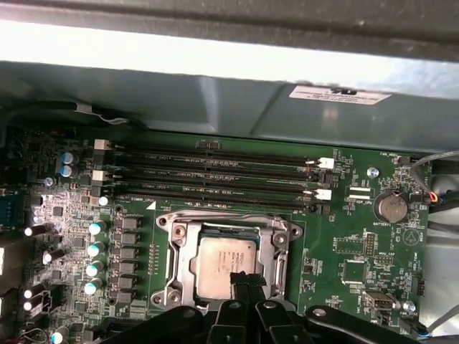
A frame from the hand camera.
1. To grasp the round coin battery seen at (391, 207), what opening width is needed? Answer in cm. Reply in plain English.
2.4cm or so.
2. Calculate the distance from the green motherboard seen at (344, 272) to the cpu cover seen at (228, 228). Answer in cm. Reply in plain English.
That's roughly 9.0cm.
